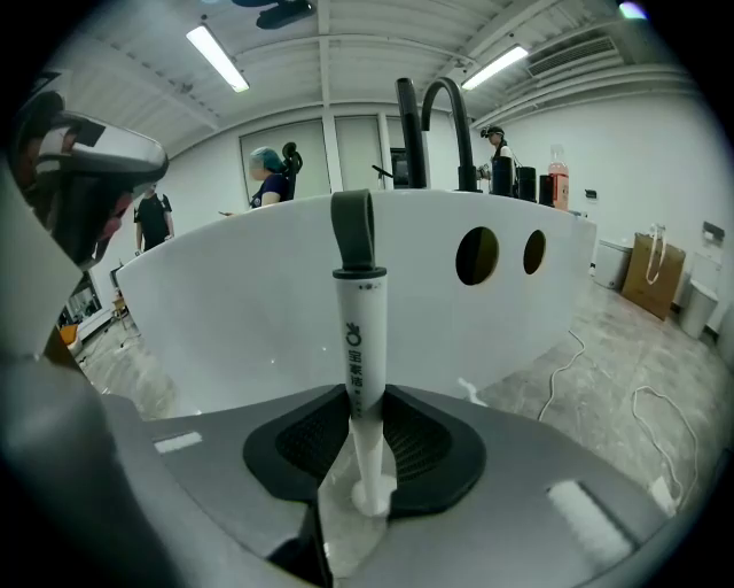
Measure how far the spot at pixel [431, 207] and the spot at pixel [314, 175] are from each other. Use m. Roughly is fine. Leave out the unit. 3.3
So how far away from us is the spot at pixel [431, 207] in this picture (m)? Roughly is fine. Leave out the unit. 0.2
Find the real distance, not the image one, between the spot at pixel [459, 234] and the spot at pixel [442, 155]. Use m. Roughly is fine. Leave out the unit. 3.6
Answer this for the image: the spot at pixel [442, 155] closer to the camera than the spot at pixel [459, 234]? Nope.
